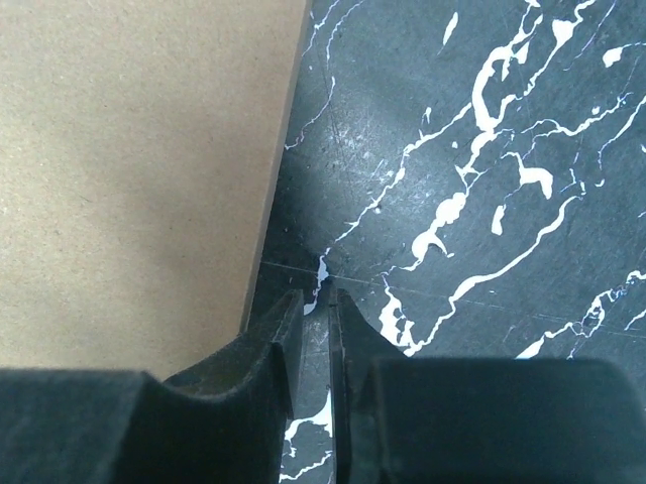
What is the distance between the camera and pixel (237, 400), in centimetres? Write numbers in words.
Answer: Five centimetres.
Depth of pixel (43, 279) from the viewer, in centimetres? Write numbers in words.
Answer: Fifteen centimetres.
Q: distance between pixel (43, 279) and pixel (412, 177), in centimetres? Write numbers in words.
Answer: Thirteen centimetres.
